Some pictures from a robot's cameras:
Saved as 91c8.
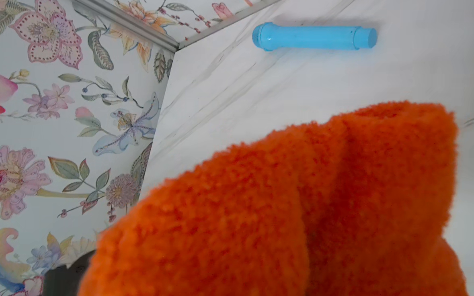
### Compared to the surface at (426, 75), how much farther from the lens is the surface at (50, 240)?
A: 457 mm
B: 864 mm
A

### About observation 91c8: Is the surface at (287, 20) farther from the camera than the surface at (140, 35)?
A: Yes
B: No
B

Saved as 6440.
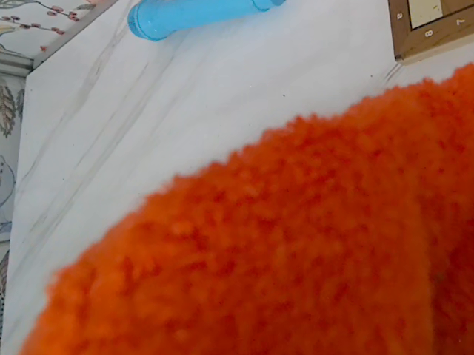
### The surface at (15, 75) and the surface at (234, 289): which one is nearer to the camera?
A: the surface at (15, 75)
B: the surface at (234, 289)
B

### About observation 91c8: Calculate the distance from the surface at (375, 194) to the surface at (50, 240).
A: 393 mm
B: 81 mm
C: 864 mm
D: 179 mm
C

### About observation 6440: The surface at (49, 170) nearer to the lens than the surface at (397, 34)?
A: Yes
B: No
B

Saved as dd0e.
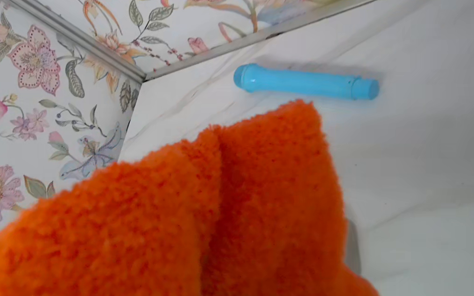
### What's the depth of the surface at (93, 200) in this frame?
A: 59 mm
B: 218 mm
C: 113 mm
A

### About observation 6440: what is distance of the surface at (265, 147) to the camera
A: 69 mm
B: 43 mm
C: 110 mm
A

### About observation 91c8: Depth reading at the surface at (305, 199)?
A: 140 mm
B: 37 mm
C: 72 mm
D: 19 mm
C

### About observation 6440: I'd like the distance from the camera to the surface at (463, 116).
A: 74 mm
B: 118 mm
A

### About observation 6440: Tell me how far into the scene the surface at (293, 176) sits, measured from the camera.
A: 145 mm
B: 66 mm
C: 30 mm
B

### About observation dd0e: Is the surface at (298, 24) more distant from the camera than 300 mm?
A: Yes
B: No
A

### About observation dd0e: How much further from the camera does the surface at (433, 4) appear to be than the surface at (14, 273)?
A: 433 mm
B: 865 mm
A

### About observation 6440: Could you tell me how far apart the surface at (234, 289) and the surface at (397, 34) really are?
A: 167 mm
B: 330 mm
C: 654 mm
B

